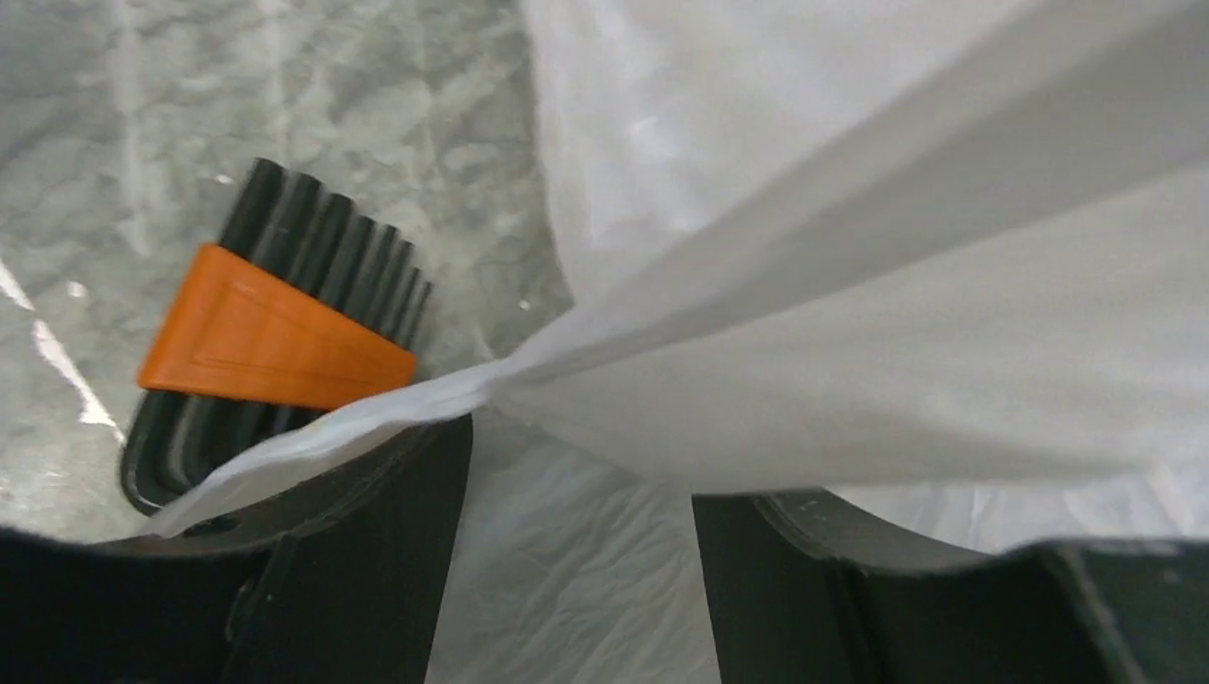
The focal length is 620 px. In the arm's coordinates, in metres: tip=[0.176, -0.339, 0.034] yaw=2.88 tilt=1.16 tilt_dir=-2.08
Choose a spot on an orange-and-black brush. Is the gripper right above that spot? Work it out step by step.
Orange-and-black brush: pixel (273, 335)
Spot straight below the gripper: (555, 421)
Gap right in the image ≈ -0.067 m
Gap up in the image ≈ 0.014 m
Image right, in the arm's axes = (cos(yaw), sin(yaw)) = (cos(2.88), sin(2.88)) = (-0.966, 0.259)
Image up, in the arm's axes = (-sin(yaw), cos(yaw)) = (-0.259, -0.966)
Move = gap right · image right + gap up · image up = -0.067 · (-0.966, 0.259) + 0.014 · (-0.259, -0.966) = (0.061, -0.031) m
New position = tip + move = (0.176, -0.339) + (0.061, -0.031) = (0.237, -0.370) m
Distance to move = √(0.061² + (-0.031)²) = 0.068 m
Lined up (within 0.02 m)? 0.068 ≥ 0.02, so no
